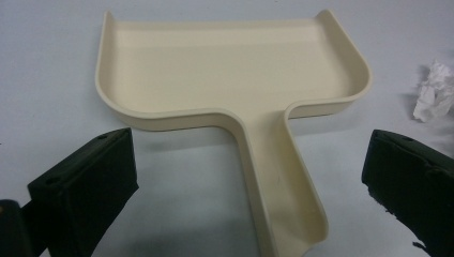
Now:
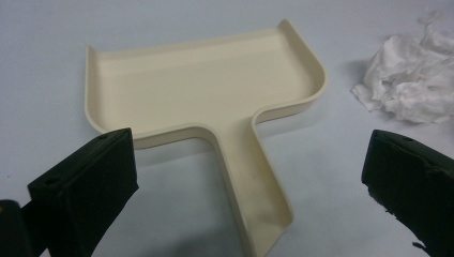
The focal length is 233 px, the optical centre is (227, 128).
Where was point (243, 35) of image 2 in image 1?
[278, 22]
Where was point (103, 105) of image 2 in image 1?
[116, 78]
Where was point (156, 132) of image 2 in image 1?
[174, 114]
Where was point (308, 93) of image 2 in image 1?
[348, 93]
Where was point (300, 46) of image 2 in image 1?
[342, 40]
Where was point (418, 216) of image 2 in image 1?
on the gripper
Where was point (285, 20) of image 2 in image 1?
[325, 11]
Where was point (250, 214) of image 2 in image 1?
[272, 223]
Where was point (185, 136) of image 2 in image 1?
[206, 123]
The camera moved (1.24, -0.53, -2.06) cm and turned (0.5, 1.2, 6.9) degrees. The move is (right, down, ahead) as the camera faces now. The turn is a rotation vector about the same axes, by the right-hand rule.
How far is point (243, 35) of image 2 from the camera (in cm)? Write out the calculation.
In image 1: (278, 22)
Lens distortion: small
Corrected for the turn = (278, 22) rotated by (-0.5, -1.2, -6.9) degrees = (260, 20)
Parallax in x = 260 - 243 = 17 px
Pixels from centre = 260 - 227 = 33 px
Depth = (focal length * move right - pixels from centre * move ahead) / parallax = (233 * 1.24 - 33 * (-2.06)) / 17 = (288.92 - (-67.98)) / 17 = 356.9 / 17 = 21.0 cm
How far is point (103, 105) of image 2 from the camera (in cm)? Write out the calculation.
In image 1: (116, 78)
Lens distortion: small
Corrected for the turn = (116, 78) rotated by (-0.5, -1.2, -6.9) degrees = (105, 94)
Parallax in y = 94 - 105 = -11 px
Pixels from centre = 94 - 128 = -34 px
Depth = (focal length * move down - pixels from centre * move ahead) / parallax = (233 * (-0.53) - (-34) * (-2.06)) / (-11) = (-123.49 - 70.04) / (-11) = -193.53 / (-11) = 17.6 cm
